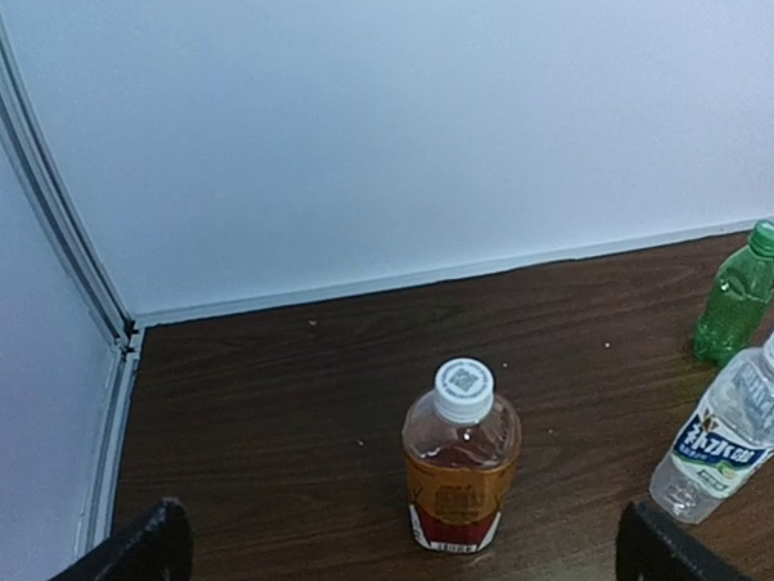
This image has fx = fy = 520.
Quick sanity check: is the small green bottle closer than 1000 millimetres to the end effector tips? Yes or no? Yes.
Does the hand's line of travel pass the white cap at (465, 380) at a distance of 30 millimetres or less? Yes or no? No.
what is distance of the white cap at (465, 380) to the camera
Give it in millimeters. Its depth is about 255 millimetres.
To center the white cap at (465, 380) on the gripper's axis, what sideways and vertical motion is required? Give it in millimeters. It's 31 millimetres to the right and 69 millimetres down in the gripper's frame.
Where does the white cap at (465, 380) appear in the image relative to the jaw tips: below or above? In the image, the white cap at (465, 380) is above the jaw tips.
